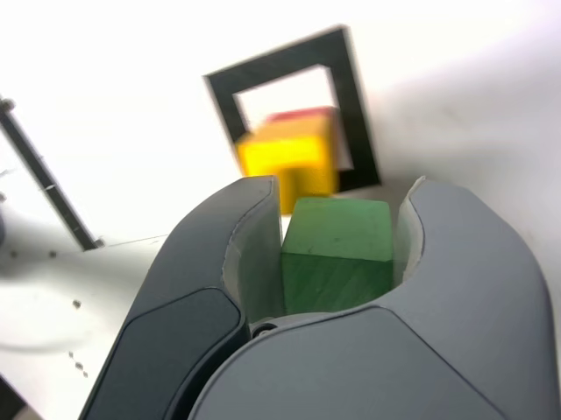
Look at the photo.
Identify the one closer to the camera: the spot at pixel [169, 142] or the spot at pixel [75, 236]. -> the spot at pixel [169, 142]
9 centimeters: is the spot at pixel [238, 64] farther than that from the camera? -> yes
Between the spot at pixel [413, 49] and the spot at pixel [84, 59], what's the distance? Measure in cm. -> 22.1 centimeters
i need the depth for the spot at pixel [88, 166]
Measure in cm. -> 28.4 centimeters
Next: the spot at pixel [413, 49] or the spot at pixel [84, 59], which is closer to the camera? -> the spot at pixel [413, 49]
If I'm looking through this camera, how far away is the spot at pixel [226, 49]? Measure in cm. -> 21.9 centimeters
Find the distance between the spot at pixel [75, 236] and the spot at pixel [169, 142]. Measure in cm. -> 15.1 centimeters
